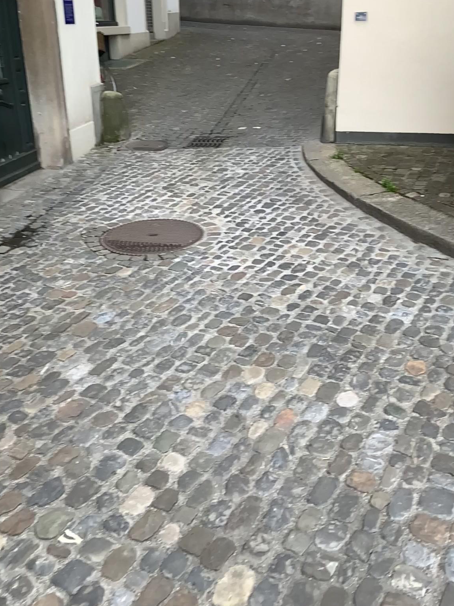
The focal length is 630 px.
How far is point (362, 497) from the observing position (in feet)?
6.73

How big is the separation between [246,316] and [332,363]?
1.91 feet

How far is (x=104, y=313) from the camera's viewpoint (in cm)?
326

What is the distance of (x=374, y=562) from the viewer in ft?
5.97

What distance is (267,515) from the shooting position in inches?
78.4

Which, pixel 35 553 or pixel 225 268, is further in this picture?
pixel 225 268

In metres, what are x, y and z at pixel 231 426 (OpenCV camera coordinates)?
(0.02, 0.46, 2.39)

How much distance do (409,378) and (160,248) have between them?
1967mm

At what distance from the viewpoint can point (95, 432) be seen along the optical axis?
2.37 meters

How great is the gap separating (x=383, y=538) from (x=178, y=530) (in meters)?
0.60

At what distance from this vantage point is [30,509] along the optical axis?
203 cm

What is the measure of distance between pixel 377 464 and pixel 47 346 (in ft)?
5.27

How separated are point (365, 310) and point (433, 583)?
163cm

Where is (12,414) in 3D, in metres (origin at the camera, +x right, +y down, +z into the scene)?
(-0.85, 0.44, 2.49)

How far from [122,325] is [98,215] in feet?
5.88

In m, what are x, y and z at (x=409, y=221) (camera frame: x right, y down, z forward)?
(1.25, -0.56, 4.34)

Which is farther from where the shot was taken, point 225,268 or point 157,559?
point 225,268

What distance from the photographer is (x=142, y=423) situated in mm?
2417

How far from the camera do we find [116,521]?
77.7 inches

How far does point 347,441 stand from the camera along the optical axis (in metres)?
2.30
